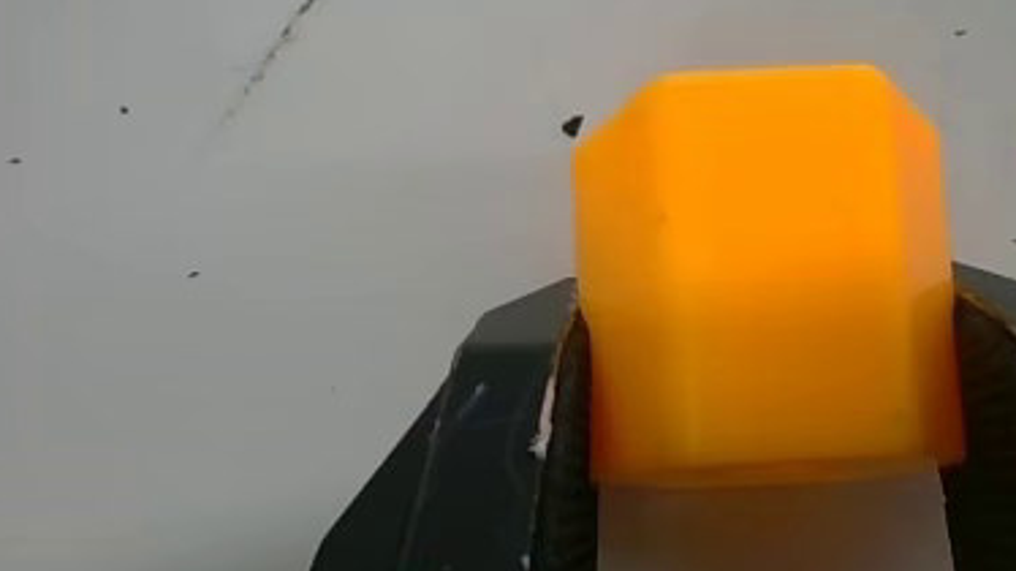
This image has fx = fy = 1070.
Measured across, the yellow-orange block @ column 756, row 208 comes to 1.2 in.
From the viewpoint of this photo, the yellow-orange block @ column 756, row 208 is 3.2 in away.
